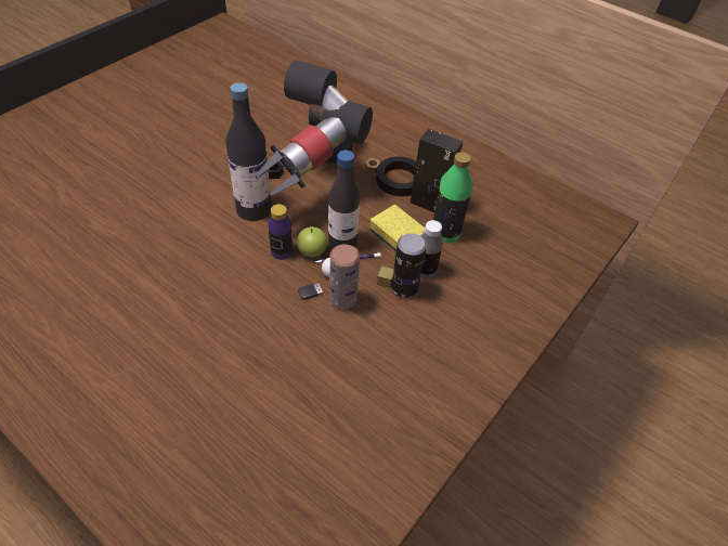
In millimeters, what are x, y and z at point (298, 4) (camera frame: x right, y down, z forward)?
(-193, -791, 1759)

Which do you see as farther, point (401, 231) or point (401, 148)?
point (401, 148)

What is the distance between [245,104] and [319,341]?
0.45m

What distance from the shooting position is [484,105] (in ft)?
5.06

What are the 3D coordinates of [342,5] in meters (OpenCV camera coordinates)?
(-0.058, -0.740, 1.653)

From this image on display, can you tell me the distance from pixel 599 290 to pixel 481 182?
53.3 cm

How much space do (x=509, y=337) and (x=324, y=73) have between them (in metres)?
0.62

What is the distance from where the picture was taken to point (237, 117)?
43.24 inches

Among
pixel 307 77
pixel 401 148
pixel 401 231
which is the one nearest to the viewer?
pixel 307 77

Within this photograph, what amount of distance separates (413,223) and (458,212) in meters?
0.10

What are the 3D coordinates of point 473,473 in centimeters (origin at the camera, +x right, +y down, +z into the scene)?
(30.9, 56.5, 168.1)

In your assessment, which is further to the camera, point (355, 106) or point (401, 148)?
point (401, 148)

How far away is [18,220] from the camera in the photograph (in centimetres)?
124.0

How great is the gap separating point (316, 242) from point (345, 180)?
149mm

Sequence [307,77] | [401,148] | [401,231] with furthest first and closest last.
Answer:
[401,148] > [401,231] > [307,77]

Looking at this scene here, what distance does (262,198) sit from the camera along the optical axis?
1.24m

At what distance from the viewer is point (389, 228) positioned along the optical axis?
1237 mm

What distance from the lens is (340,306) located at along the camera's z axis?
3.681 feet

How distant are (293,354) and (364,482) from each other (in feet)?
0.86

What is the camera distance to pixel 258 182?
1.20 meters

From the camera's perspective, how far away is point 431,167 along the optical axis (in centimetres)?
123.3

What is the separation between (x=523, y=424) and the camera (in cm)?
178.7
